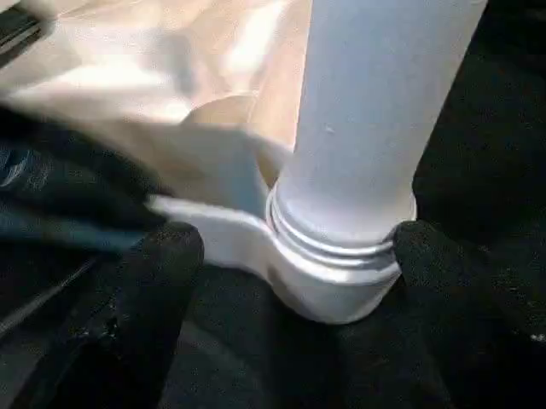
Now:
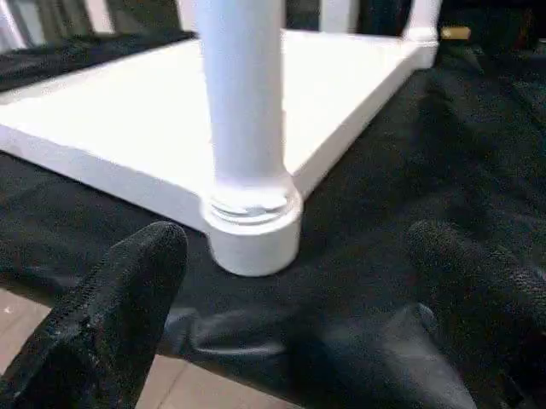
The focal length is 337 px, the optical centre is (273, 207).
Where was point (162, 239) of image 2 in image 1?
on the gripper
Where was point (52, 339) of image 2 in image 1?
on the gripper
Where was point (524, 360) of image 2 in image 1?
on the gripper
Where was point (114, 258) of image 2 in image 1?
on the gripper
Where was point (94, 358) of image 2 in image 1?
on the gripper
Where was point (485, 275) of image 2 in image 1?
on the gripper
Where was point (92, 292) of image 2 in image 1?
on the gripper
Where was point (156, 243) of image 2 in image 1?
on the gripper
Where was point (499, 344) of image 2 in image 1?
on the gripper
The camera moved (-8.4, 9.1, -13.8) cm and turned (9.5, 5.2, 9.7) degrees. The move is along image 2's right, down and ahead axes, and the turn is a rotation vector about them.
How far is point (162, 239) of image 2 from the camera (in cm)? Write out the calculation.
Match in image 1: it moves with the camera, so can't triangulate
Estimated depth ≈ 8.4 cm
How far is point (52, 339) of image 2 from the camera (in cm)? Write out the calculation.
Match in image 1: it moves with the camera, so can't triangulate
Estimated depth ≈ 5.4 cm
